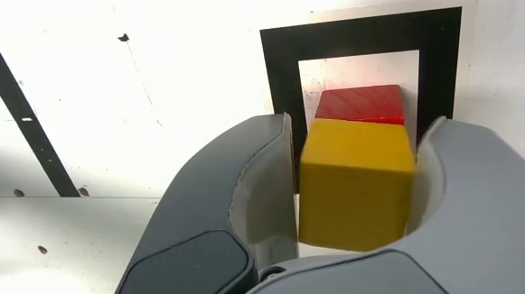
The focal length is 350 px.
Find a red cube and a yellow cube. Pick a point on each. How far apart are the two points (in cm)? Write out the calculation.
Red cube: pixel (360, 103), depth ≈ 17.2 cm
Yellow cube: pixel (357, 196), depth ≈ 12.1 cm
Difference in the image plane ≈ 4.1 cm
Depth difference = 17.2 - 12.1 = 5.1 cm
Total distance = sqrt(difference in the image plane^2 + depth difference^2) = sqrt(4.1^2 + 5.1^2) = 6.5 cm
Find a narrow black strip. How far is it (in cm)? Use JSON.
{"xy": [32, 132], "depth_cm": 25.1}
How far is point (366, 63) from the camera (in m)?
0.18
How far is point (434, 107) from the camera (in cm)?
18.8
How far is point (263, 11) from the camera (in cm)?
17.9
